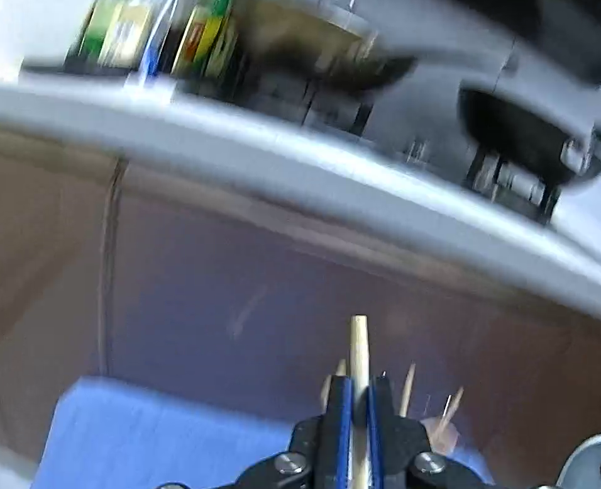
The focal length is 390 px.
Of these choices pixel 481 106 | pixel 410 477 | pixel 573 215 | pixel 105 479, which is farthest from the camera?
pixel 573 215

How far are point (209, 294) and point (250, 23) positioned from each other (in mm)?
386

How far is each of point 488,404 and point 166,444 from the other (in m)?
0.425

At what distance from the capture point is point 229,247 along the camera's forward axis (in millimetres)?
368

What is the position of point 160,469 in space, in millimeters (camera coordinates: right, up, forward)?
(-166, -240, 357)

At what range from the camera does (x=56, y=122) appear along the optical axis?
12.30 inches

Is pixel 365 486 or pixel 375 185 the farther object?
pixel 375 185

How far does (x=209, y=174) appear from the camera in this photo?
33.4 cm

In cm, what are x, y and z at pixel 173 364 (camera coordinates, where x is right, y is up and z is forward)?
(-15.5, -13.7, 42.9)

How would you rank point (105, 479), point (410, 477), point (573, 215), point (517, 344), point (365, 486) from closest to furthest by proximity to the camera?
point (410, 477)
point (365, 486)
point (105, 479)
point (517, 344)
point (573, 215)

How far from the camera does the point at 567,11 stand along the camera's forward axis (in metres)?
0.589

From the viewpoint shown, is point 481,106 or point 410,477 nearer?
point 410,477

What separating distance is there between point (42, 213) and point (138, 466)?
0.961 feet

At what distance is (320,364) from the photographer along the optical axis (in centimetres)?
42.2

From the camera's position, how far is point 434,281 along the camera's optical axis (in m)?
0.374

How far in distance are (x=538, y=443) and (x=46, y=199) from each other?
2.586 feet

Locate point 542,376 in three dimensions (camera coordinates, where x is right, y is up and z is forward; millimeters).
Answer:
(328, -178, 431)

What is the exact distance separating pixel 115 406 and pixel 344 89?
0.551 m

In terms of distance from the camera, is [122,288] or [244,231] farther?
[122,288]

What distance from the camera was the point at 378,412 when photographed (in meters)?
0.096

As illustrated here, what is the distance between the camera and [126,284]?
0.389 meters

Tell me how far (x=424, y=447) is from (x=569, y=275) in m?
0.386

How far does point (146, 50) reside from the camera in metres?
0.487
